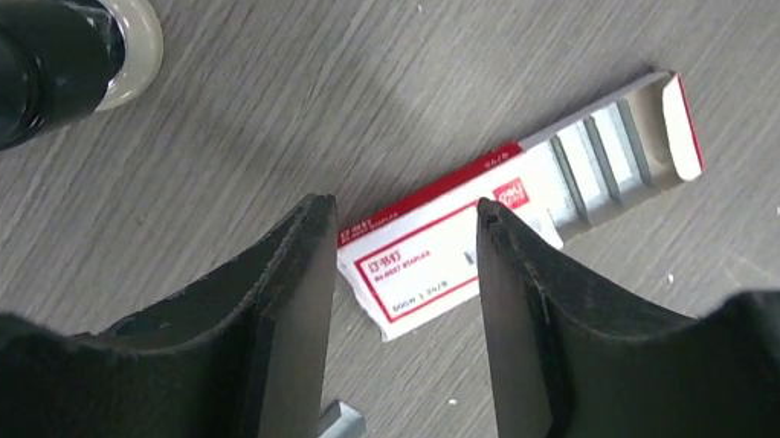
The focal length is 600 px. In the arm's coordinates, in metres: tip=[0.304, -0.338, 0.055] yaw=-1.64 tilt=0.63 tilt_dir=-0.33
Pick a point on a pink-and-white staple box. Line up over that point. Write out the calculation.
Pink-and-white staple box: at (432, 258)
Going straight down, the gripper lands at: (381, 162)
Gap right in the picture ≈ 0.014 m
Gap up in the picture ≈ -0.029 m
Picture right, in the arm's axes = (cos(yaw), sin(yaw)) = (cos(-1.64), sin(-1.64)) = (-0.069, -0.998)
Picture up, in the arm's axes = (-sin(yaw), cos(yaw)) = (0.998, -0.069)
Move = gap right × picture right + gap up × picture up = 0.014 × (-0.069, -0.998) + (-0.029) × (0.998, -0.069) = (-0.030, -0.012) m
Target = tip + move = (0.304, -0.338) + (-0.030, -0.012) = (0.274, -0.350) m
Distance to move = √((-0.030)² + (-0.012)²) = 0.032 m
Lined up before moving (within 0.02 m)? 0.032 ≥ 0.02, so no
